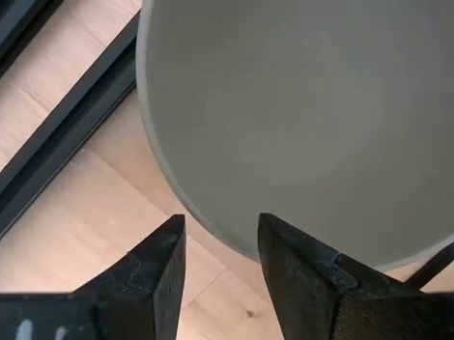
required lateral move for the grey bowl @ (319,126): Right
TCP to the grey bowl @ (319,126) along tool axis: 5.9cm
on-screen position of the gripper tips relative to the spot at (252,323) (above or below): Above
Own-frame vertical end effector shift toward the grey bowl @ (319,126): Up
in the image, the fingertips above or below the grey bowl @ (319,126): Below
